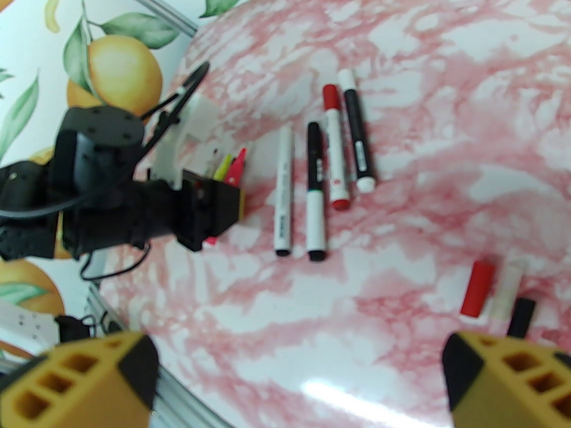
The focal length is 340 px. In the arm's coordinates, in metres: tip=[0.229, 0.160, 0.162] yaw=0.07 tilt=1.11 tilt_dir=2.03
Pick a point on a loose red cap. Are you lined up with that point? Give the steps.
Loose red cap: pixel (477, 289)
Going straight down, the gripper lands at: (441, 349)
Error right in the image: about 0.034 m
Error up in the image: about 0.037 m
Image right, in the arm's axes = (cos(yaw), sin(yaw)) = (cos(0.07), sin(0.07)) = (0.998, 0.070)
Image up, in the arm's axes = (-sin(yaw), cos(yaw)) = (-0.070, 0.998)
Move = error right * image right + error up * image up = 0.034 * (0.998, 0.070) + 0.037 * (-0.070, 0.998) = (0.031, 0.039) m
Target = tip + move = (0.229, 0.160) + (0.031, 0.039) = (0.260, 0.199) m
Distance to move = sqrt(0.031^2 + 0.039^2) = 0.050 m
Lined up (within 0.02 m)? 0.050 >= 0.02, so no
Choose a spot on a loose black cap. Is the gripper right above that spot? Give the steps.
Loose black cap: pixel (522, 316)
Going straight down, the gripper lands at: (441, 349)
Error right in the image: about 0.062 m
Error up in the image: about 0.011 m
Image right, in the arm's axes = (cos(yaw), sin(yaw)) = (cos(0.07), sin(0.07)) = (0.998, 0.070)
Image up, in the arm's axes = (-sin(yaw), cos(yaw)) = (-0.070, 0.998)
Move = error right * image right + error up * image up = 0.062 * (0.998, 0.070) + 0.011 * (-0.070, 0.998) = (0.061, 0.015) m
Target = tip + move = (0.229, 0.160) + (0.061, 0.015) = (0.290, 0.175) m
Distance to move = sqrt(0.061^2 + 0.015^2) = 0.063 m
Lined up (within 0.02 m)? 0.063 >= 0.02, so no
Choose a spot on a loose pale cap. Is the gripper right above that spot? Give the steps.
Loose pale cap: pixel (508, 287)
Going straight down, the gripper lands at: (441, 349)
Error right in the image: about 0.055 m
Error up in the image: about 0.033 m
Image right, in the arm's axes = (cos(yaw), sin(yaw)) = (cos(0.07), sin(0.07)) = (0.998, 0.070)
Image up, in the arm's axes = (-sin(yaw), cos(yaw)) = (-0.070, 0.998)
Move = error right * image right + error up * image up = 0.055 * (0.998, 0.070) + 0.033 * (-0.070, 0.998) = (0.053, 0.037) m
Target = tip + move = (0.229, 0.160) + (0.053, 0.037) = (0.282, 0.197) m
Distance to move = sqrt(0.053^2 + 0.037^2) = 0.065 m
Lined up (within 0.02 m)? 0.065 >= 0.02, so no
